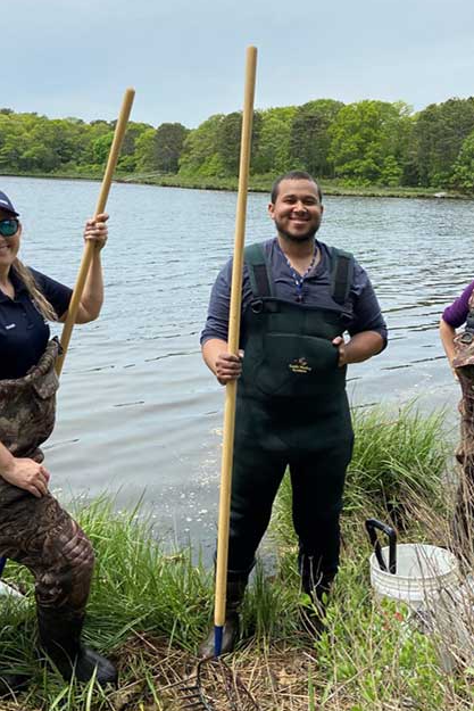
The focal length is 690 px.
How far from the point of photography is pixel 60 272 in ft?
61.8

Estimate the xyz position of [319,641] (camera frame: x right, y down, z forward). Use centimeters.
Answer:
(40, 137, 337)

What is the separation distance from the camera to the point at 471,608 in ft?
8.32

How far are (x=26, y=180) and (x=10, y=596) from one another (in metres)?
77.5

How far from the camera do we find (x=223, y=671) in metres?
3.22

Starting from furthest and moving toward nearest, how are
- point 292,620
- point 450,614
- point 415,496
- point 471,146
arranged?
point 471,146 → point 415,496 → point 292,620 → point 450,614

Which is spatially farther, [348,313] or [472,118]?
[472,118]

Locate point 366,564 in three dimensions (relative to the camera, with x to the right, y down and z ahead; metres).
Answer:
(0.80, 1.29, 4.30)

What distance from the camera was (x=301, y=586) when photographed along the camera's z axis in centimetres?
385

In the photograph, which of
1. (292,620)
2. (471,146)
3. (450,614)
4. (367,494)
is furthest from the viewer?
(471,146)

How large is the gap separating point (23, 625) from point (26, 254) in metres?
19.9

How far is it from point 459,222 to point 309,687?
3990 cm

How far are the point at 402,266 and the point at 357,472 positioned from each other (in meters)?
18.1

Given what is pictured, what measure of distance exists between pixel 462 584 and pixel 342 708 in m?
0.67

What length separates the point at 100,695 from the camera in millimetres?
3117

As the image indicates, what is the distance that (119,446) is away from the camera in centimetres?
805

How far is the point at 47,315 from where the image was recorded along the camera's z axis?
10.4ft

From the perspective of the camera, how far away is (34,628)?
133 inches

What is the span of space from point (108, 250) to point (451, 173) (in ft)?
188

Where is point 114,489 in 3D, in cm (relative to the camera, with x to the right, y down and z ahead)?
(-122, 133, 697)

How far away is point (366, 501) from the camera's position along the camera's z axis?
5423 millimetres

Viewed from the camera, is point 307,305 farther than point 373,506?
No
